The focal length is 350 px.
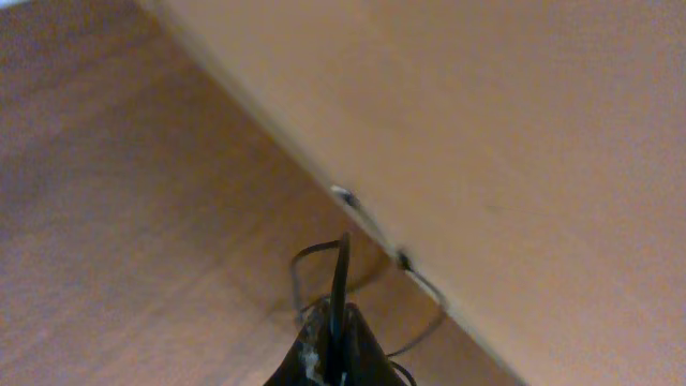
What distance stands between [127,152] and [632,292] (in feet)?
1.28

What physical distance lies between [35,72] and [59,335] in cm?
24.6

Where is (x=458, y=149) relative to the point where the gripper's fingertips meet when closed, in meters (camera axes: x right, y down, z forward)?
(0.065, -0.058, 0.095)

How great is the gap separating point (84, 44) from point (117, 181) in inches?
6.31

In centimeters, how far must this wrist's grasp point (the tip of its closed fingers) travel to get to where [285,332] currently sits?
23.5

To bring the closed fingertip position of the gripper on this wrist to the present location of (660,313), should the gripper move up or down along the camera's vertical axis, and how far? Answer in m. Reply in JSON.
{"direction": "down", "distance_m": 0.024}

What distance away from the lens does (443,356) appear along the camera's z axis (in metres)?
0.34

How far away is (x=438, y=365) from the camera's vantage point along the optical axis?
13.19 inches

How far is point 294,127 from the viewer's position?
1.051 ft

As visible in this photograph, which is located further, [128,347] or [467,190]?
[128,347]

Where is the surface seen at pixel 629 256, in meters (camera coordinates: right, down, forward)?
(0.133, 0.030, 0.158)

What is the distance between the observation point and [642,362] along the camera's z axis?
200mm

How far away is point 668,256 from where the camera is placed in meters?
0.15

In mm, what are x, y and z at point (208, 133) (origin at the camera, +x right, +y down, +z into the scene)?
(-136, -60, 358)

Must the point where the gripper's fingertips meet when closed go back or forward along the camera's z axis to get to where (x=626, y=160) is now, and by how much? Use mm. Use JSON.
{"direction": "forward", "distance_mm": 37}

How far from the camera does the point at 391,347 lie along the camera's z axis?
0.33 meters

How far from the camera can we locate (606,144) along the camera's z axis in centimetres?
13.3

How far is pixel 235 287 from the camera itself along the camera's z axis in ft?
1.01

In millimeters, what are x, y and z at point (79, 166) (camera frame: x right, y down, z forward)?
(-234, -23, 309)

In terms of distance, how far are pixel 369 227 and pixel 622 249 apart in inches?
8.85

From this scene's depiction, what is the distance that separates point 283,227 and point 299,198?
0.116 feet

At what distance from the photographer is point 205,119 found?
1.189 ft

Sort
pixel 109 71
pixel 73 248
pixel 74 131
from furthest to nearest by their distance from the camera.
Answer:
pixel 109 71 > pixel 74 131 > pixel 73 248

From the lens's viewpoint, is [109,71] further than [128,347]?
Yes

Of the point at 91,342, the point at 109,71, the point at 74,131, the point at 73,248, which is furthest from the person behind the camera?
the point at 109,71

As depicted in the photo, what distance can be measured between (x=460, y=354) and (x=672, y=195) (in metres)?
0.27

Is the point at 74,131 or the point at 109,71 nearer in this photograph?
the point at 74,131
